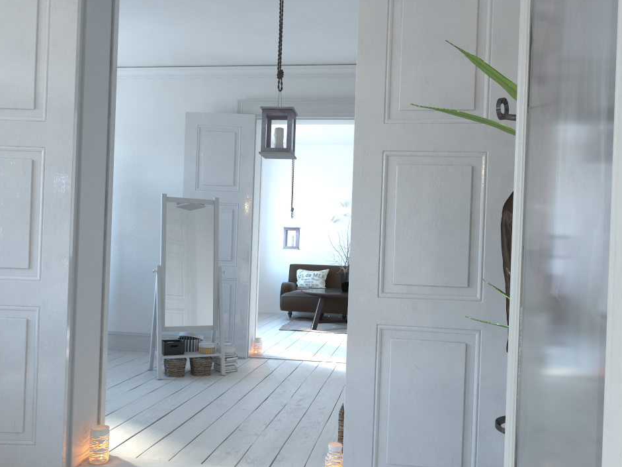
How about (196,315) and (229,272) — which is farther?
(229,272)

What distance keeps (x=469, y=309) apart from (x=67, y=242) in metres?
1.79

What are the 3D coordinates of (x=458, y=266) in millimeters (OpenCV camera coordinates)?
(600, 134, 2364)

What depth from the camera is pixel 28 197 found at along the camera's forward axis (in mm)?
2674

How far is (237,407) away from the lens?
12.8 feet

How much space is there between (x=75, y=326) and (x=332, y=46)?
3338 millimetres

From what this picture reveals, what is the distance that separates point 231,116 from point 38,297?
336cm

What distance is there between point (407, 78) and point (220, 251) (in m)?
3.55

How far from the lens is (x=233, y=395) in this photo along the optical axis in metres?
4.21

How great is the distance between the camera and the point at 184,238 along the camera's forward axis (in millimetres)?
4962

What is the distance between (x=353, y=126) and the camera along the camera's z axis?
822 centimetres

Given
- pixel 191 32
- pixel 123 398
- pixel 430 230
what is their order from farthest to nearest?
pixel 191 32 > pixel 123 398 > pixel 430 230

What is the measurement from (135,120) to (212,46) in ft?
4.24

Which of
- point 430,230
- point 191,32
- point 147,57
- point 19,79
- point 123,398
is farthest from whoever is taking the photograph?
point 147,57

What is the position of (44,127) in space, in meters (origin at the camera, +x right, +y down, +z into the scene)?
(-1.20, -0.48, 2.68)

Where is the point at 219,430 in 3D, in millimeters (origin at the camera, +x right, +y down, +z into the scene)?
(-532, 1146, 3387)

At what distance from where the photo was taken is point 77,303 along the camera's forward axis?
2.74 meters

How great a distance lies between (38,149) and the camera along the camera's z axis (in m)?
2.68

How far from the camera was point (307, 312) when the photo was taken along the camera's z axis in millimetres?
9638

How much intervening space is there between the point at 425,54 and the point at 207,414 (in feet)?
8.40

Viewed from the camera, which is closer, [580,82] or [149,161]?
[580,82]

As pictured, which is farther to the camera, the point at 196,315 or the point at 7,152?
the point at 196,315

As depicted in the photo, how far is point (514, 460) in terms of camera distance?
791 millimetres
